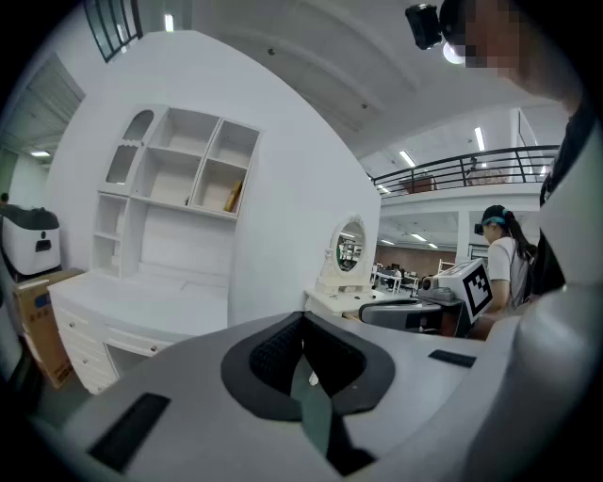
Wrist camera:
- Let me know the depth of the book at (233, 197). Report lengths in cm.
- approximately 85.7 centimeters
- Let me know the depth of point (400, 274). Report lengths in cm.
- approximately 573.7 centimeters
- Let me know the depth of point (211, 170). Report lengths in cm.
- approximately 86.2 centimeters
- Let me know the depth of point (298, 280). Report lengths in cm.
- approximately 130.6 centimeters
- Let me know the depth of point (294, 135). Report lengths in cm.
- approximately 119.2 centimeters
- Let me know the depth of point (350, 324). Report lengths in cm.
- approximately 7.9 centimeters
